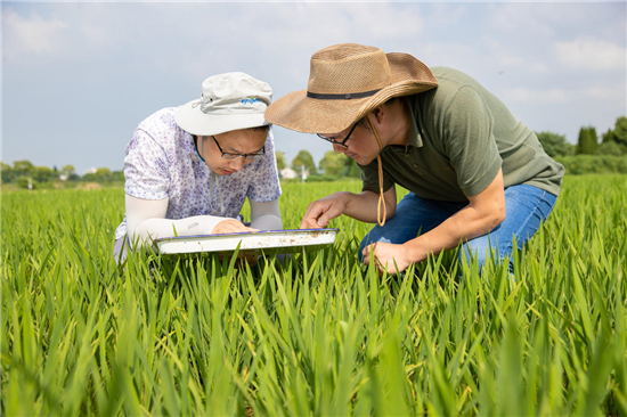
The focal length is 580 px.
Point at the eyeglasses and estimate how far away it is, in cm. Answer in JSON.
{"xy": [238, 155], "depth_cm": 160.4}
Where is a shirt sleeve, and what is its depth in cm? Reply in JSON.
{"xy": [471, 141], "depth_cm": 144.0}
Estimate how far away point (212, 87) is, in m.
1.613
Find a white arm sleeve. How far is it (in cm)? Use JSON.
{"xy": [157, 223], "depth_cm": 157.2}
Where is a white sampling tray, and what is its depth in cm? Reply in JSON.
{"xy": [249, 242], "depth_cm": 129.7}
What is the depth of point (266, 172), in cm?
186.6
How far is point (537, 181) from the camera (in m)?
1.737
